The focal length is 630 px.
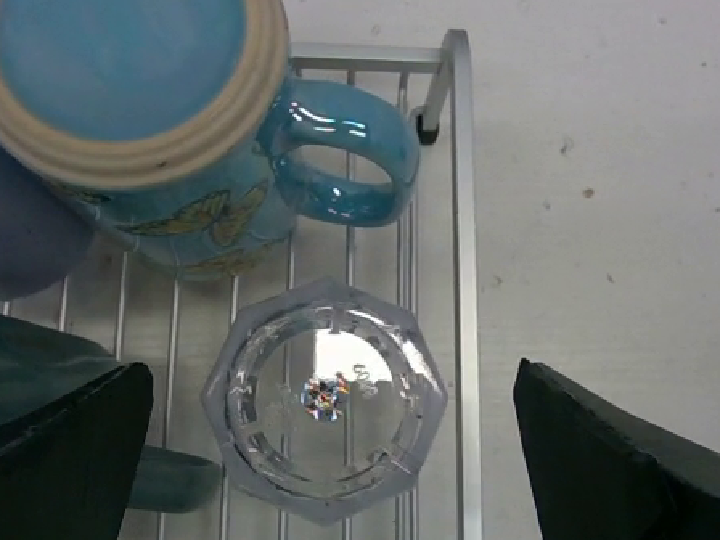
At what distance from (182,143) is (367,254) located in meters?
0.169

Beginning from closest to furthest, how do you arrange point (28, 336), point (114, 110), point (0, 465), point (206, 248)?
point (0, 465) < point (114, 110) < point (28, 336) < point (206, 248)

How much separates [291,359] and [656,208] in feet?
0.806

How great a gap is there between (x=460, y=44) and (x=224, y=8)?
0.356 ft

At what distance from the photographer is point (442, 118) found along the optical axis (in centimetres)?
33.7

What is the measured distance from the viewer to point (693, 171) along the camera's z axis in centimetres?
33.7

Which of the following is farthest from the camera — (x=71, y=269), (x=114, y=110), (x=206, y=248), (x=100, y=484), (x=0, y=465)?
(x=71, y=269)

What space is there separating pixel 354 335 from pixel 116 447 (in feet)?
0.220

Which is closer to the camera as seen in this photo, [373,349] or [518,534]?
[373,349]

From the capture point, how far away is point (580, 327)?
1.029ft

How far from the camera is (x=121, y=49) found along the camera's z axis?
0.159 metres

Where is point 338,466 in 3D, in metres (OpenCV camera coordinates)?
(-0.006, 0.053, 0.166)

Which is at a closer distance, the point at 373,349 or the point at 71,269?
the point at 373,349

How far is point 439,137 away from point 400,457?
0.208m

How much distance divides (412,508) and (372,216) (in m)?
0.141

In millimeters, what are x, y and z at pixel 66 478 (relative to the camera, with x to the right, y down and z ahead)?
(-55, 39, 114)

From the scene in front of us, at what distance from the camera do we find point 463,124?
23.1cm

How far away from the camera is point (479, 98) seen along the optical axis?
1.118 feet

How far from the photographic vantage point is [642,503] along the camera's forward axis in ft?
0.265

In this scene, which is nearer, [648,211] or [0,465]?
[0,465]

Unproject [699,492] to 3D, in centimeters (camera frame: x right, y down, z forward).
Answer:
(4.0, 2.6, 7.1)

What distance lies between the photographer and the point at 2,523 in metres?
0.095

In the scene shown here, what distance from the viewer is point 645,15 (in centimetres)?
35.9
